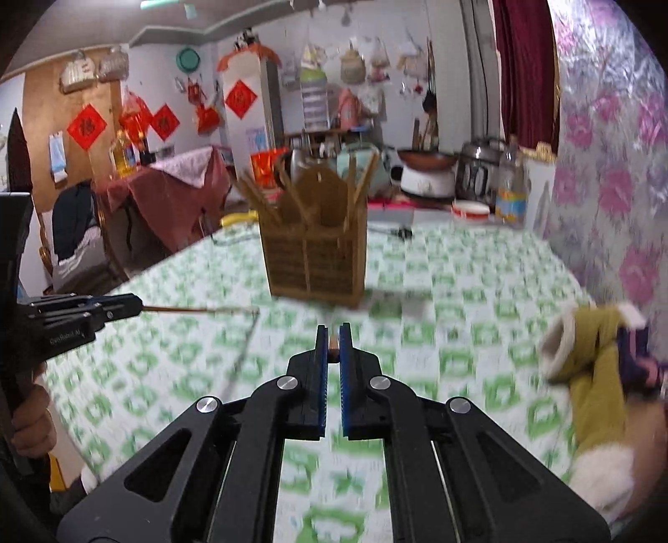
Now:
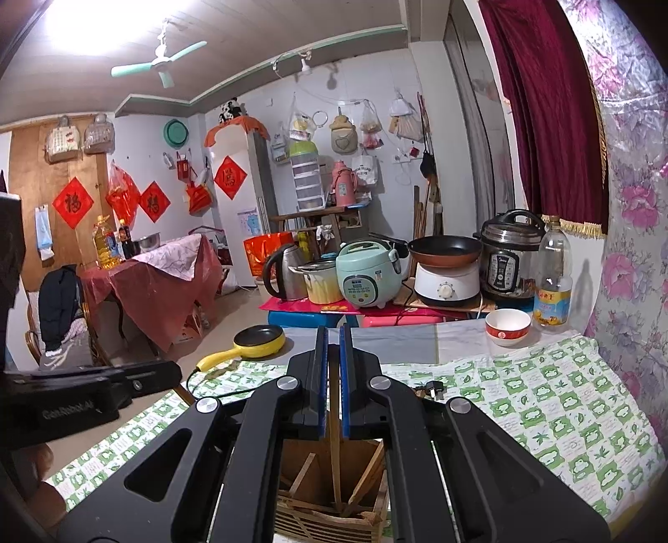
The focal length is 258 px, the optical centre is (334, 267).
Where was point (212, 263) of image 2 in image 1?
[220, 174]
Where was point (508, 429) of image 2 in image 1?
[459, 259]
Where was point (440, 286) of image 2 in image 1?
[420, 181]
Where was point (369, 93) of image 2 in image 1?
[380, 32]
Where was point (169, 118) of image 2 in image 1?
[182, 46]
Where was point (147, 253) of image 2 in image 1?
[162, 161]
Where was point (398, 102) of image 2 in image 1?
[407, 44]
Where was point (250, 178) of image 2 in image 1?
[260, 100]
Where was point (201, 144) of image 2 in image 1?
[213, 70]
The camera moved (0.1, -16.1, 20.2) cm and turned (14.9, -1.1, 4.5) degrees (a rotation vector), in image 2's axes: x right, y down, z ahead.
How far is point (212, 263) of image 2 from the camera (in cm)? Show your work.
Match in image 1: (220, 174)
Lens distortion: too large to triangulate
Depth by eye ≈ 182.9 cm
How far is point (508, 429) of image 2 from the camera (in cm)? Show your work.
Match in image 1: (459, 259)
Lens distortion: too large to triangulate
Depth by eye ≈ 26.7 cm
